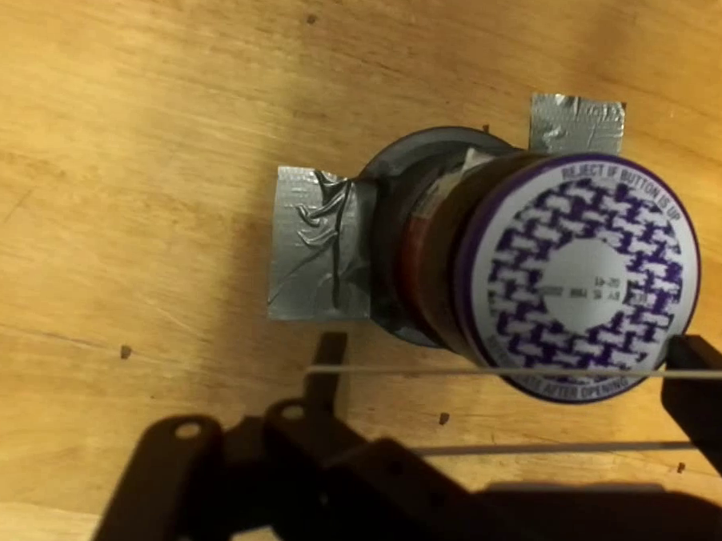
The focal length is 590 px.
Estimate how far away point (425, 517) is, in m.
0.080
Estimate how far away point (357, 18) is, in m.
0.257
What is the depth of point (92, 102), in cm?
24.3
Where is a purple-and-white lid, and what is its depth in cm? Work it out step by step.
Position in the image: (575, 268)
Edge pixels: (455, 262), (699, 262)
Span in pixels = 699 - 455 = 244 px
Actual span ≈ 6.4 cm
Depth = focal length * actual span / span in pixels = 590 * 6.4 / 244 = 15.5 cm
